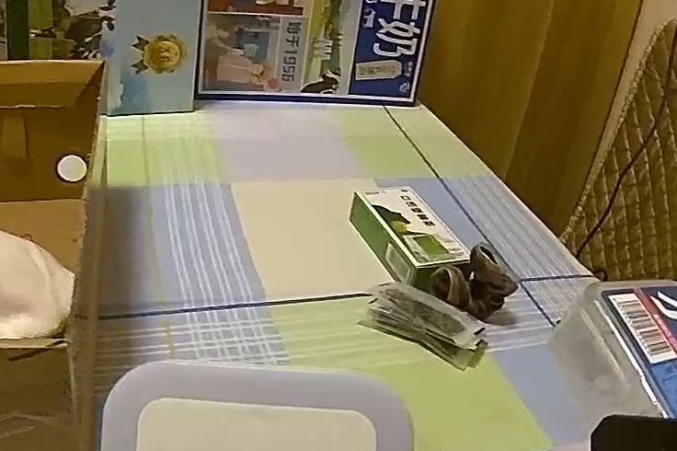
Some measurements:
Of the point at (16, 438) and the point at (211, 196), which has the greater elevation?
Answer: The point at (16, 438).
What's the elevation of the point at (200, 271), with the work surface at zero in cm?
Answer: 0.0 centimetres.
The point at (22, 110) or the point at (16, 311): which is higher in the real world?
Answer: The point at (22, 110).
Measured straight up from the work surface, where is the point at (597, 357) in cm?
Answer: 19.2 centimetres.
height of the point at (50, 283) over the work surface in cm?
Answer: 3.3 centimetres.
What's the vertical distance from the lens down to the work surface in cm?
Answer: 31.4 centimetres.
